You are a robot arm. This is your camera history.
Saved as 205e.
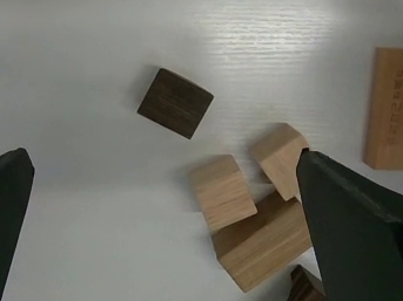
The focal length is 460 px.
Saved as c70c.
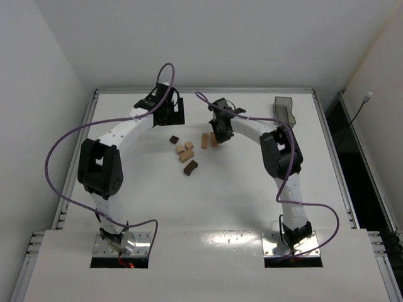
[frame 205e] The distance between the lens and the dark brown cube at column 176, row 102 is 26.5 centimeters.
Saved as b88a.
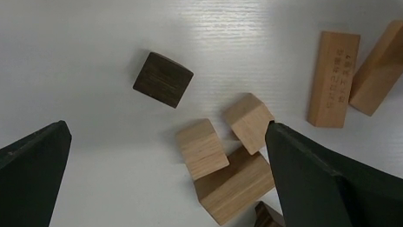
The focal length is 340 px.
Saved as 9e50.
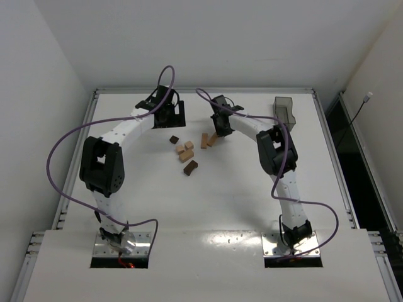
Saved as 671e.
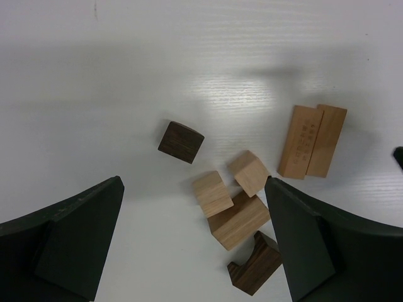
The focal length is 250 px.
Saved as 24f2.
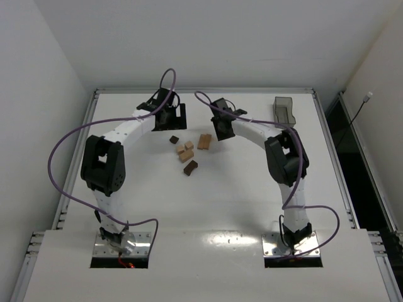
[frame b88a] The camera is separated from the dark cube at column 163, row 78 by 24.4 centimeters.
